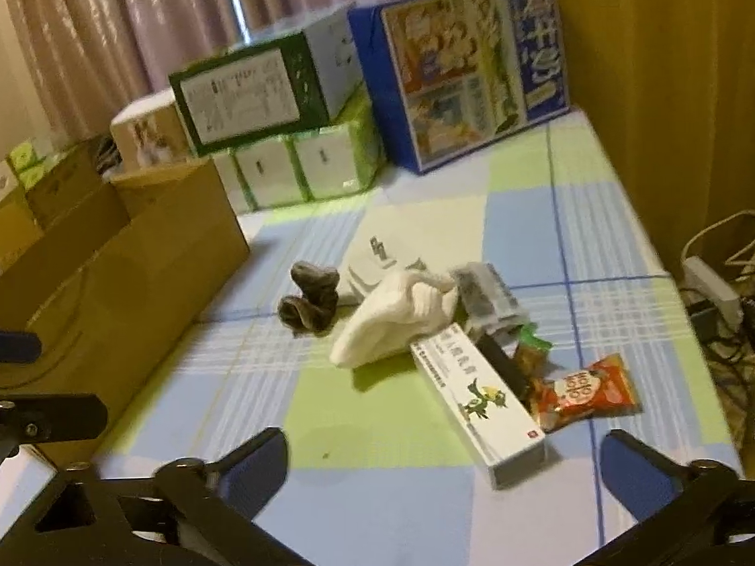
Direction check: does moving the long white carton at [502, 435] to the brown cardboard box at [110, 287] mean going left or right in the image?
Answer: Left.
Is the long white carton at [502, 435] over 0.74 inches wide? Reply YES or NO.
Answer: YES.
Toward the brown cardboard box at [110, 287], does the long white carton at [502, 435] need to move up or down in the image?
Answer: Up.
